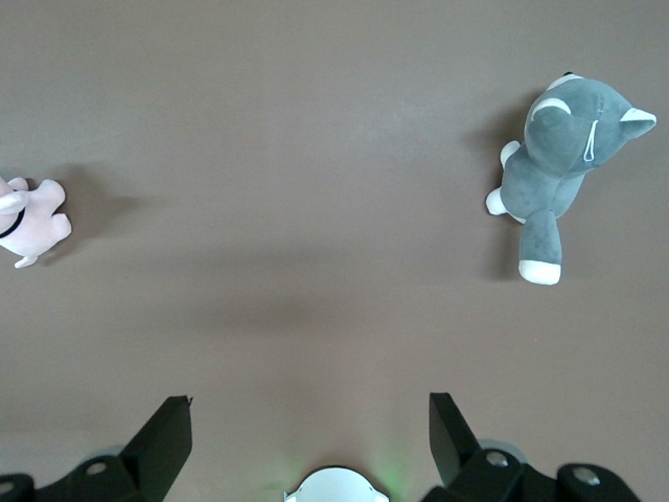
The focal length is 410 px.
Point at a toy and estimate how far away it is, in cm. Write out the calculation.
Pixel: (31, 229)
Edges: (35, 189), (35, 260)
Size in the image = 260 - 189 = 71 px
Real size ~ 11.2 cm
Depth = focal length * real size / size in the image = 410 * 11.2 / 71 = 64.7 cm
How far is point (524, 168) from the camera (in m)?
0.544
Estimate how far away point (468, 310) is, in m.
0.662
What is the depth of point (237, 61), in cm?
60.0
